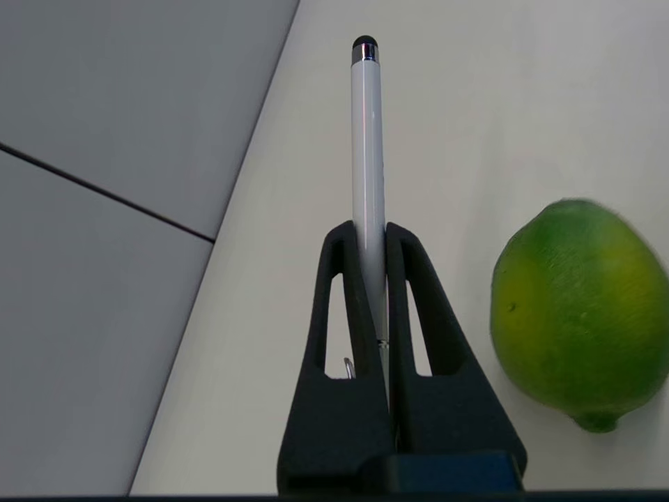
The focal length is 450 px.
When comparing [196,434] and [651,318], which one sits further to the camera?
[196,434]

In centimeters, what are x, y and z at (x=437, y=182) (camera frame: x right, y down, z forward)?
(6.0, -4.0, 26.1)

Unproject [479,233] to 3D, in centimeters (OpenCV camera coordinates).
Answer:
(7.8, -1.0, 24.1)

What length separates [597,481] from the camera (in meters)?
0.19

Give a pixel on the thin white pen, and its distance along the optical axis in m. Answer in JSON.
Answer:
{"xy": [368, 160], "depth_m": 0.121}

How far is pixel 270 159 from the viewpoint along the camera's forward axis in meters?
0.33

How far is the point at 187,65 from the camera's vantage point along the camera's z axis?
0.29 m

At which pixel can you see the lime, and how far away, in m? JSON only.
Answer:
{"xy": [583, 312], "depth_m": 0.150}

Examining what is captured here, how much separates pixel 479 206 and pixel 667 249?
8.8 cm

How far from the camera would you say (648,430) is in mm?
183

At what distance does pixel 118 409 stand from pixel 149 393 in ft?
0.07

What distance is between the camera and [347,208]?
0.934 feet

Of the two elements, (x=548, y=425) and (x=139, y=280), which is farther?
(x=139, y=280)

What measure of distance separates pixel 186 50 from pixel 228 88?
0.133 ft

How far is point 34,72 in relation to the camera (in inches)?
8.47

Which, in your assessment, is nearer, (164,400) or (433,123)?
(433,123)

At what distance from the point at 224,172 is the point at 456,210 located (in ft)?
0.56

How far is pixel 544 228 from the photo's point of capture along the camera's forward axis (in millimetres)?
168

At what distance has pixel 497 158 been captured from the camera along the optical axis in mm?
248
